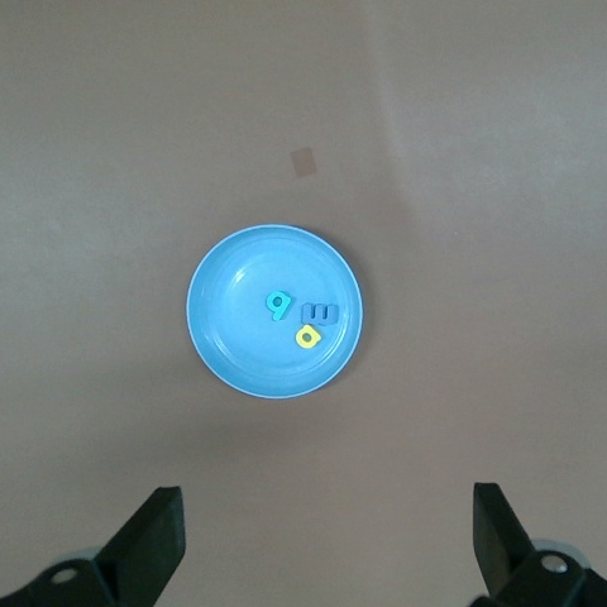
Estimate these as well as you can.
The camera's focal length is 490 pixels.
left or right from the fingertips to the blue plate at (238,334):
left
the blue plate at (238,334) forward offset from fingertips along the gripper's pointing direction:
410 millimeters
